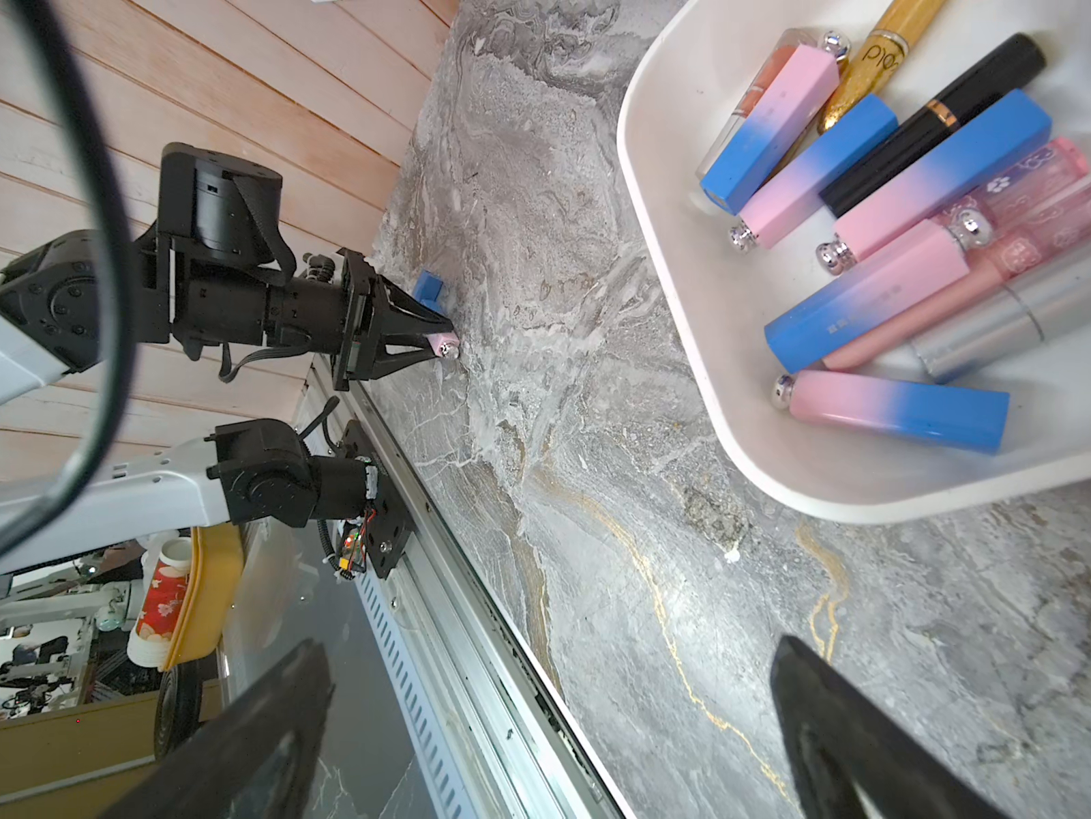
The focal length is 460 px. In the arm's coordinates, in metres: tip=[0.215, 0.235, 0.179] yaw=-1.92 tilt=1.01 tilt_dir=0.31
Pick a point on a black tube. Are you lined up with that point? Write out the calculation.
Black tube: pixel (937, 121)
Spot straight below the gripper: (809, 600)
Offset right in the picture ≈ 0.078 m
Offset up in the picture ≈ 0.183 m
Picture right, in the arm's axes = (cos(yaw), sin(yaw)) = (cos(-1.92), sin(-1.92)) = (-0.342, -0.940)
Picture up, in the arm's axes = (-sin(yaw), cos(yaw)) = (0.940, -0.342)
Move = offset right × picture right + offset up × picture up = 0.078 × (-0.342, -0.940) + 0.183 × (0.940, -0.342) = (0.145, -0.136) m
Goal = tip + move = (0.215, 0.235) + (0.145, -0.136) = (0.360, 0.099) m
Length of the move = √(0.145² + (-0.136)²) = 0.199 m
Lined up (within 0.02 m)? 0.199 ≥ 0.02, so no
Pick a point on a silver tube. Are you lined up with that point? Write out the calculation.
Silver tube: pixel (1072, 291)
Spot straight below the gripper: (809, 600)
Offset right in the picture ≈ 0.101 m
Offset up in the picture ≈ 0.102 m
Picture right, in the arm's axes = (cos(yaw), sin(yaw)) = (cos(-1.92), sin(-1.92)) = (-0.342, -0.940)
Picture up, in the arm's axes = (-sin(yaw), cos(yaw)) = (0.940, -0.342)
Move = offset right × picture right + offset up × picture up = 0.101 × (-0.342, -0.940) + 0.102 × (0.940, -0.342) = (0.061, -0.130) m
Goal = tip + move = (0.215, 0.235) + (0.061, -0.130) = (0.276, 0.105) m
Length of the move = √(0.061² + (-0.130)²) = 0.144 m
Lined up (within 0.02 m)? 0.144 ≥ 0.02, so no
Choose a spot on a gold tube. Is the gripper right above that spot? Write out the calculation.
Gold tube: pixel (873, 63)
Spot straight below the gripper: (809, 600)
Offset right in the picture ≈ 0.062 m
Offset up in the picture ≈ 0.227 m
Picture right, in the arm's axes = (cos(yaw), sin(yaw)) = (cos(-1.92), sin(-1.92)) = (-0.342, -0.940)
Picture up, in the arm's axes = (-sin(yaw), cos(yaw)) = (0.940, -0.342)
Move = offset right × picture right + offset up × picture up = 0.062 × (-0.342, -0.940) + 0.227 × (0.940, -0.342) = (0.192, -0.136) m
Goal = tip + move = (0.215, 0.235) + (0.192, -0.136) = (0.407, 0.099) m
Length of the move = √(0.192² + (-0.136)²) = 0.235 m
Lined up (within 0.02 m)? 0.235 ≥ 0.02, so no
